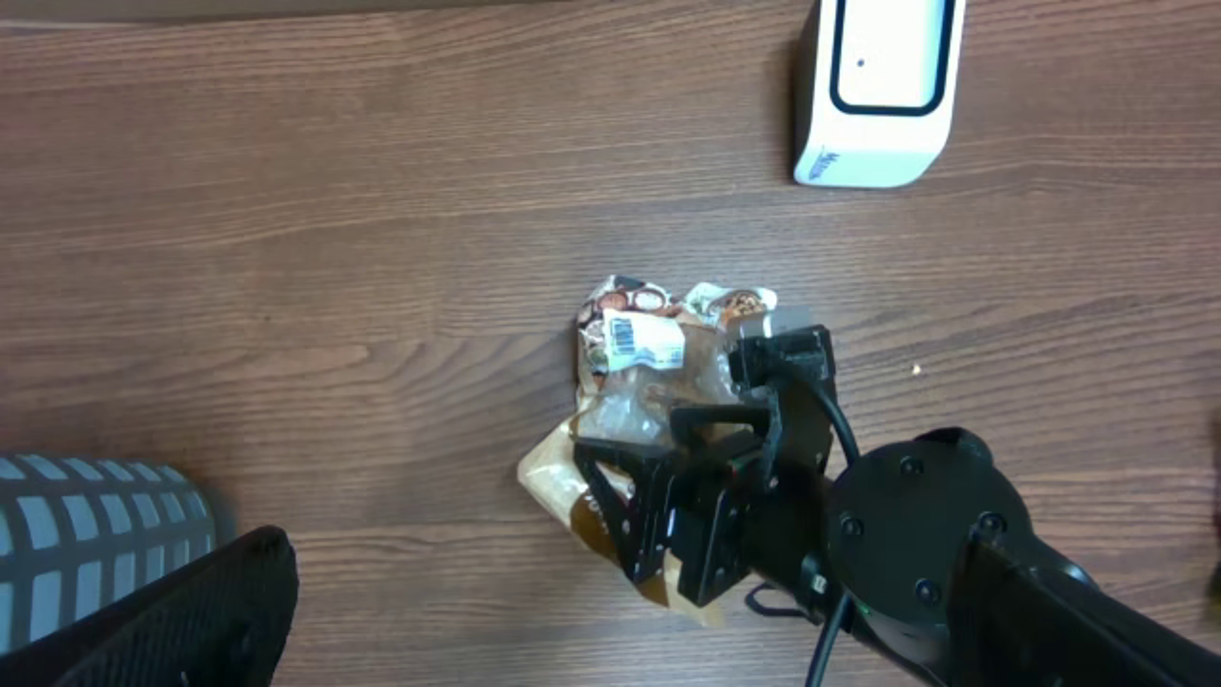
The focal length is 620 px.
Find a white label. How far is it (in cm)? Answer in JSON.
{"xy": [645, 340], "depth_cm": 38.6}
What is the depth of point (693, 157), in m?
0.448
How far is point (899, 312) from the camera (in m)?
0.432
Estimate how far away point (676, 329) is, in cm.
39.2
